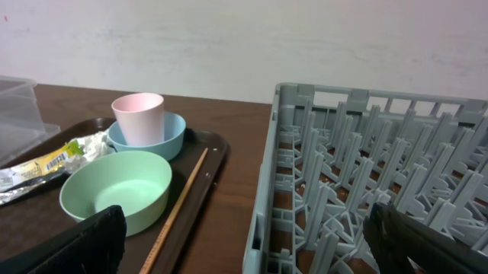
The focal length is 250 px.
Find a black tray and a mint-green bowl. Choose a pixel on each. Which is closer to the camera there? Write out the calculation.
Black tray: at (34, 220), depth: about 29.0 cm
Mint-green bowl: at (124, 180), depth: about 33.7 cm
Comparison: 29.0 < 33.7
Closer: black tray
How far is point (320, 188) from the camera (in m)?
0.231
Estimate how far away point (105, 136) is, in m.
0.362
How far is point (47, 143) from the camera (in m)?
0.412
